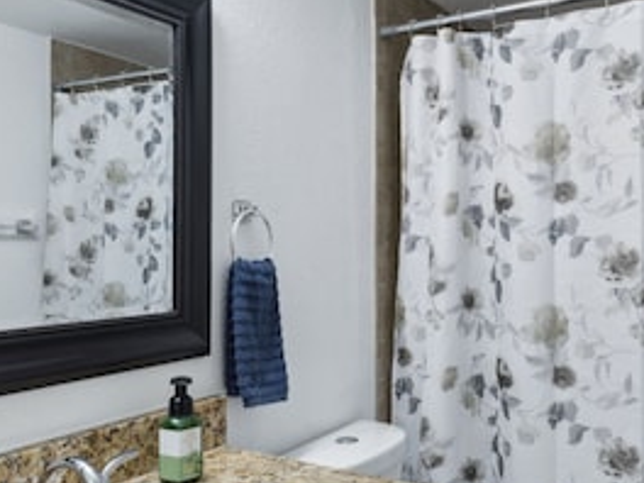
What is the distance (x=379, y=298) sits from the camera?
209 cm

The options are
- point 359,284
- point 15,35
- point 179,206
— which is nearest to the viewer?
point 15,35

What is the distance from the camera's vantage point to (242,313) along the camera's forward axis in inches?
58.8

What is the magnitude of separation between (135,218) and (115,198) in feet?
0.18

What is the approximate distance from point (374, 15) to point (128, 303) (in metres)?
1.23

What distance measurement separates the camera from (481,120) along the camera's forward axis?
2002mm

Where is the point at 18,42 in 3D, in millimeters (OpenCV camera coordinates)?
(-481, -315, 1142)

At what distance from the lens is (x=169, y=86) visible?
1.38 metres

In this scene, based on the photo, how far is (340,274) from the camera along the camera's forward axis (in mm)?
1920

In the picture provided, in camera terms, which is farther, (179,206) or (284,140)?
(284,140)

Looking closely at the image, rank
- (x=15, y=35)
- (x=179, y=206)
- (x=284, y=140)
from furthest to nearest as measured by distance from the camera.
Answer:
1. (x=284, y=140)
2. (x=179, y=206)
3. (x=15, y=35)

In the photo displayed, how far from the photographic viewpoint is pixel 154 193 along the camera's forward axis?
4.46 ft

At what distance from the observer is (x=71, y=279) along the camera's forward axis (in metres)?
1.21

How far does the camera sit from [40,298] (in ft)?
3.80

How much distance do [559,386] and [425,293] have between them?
0.44 metres

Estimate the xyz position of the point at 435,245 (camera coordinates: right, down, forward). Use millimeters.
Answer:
(324, 11, 2002)

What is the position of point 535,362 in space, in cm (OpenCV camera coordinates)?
(56, 32, 184)

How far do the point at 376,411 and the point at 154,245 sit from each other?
3.22ft

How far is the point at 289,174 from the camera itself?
67.9 inches

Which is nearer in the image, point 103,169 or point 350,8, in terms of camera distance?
point 103,169

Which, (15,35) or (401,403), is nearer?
(15,35)

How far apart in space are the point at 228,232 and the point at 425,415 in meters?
0.85

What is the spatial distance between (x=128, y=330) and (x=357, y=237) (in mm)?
866
